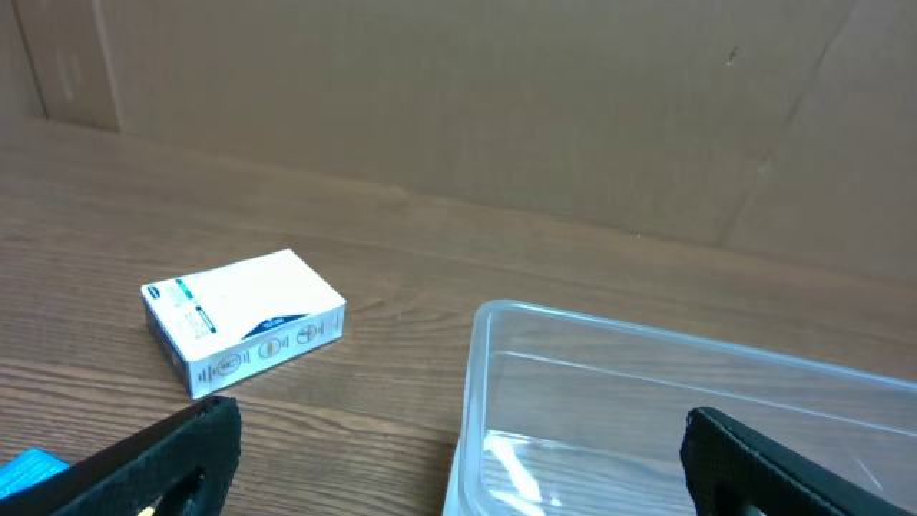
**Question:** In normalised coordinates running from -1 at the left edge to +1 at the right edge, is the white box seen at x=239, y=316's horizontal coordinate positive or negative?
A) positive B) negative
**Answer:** B

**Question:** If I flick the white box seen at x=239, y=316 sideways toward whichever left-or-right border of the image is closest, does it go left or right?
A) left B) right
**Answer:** A

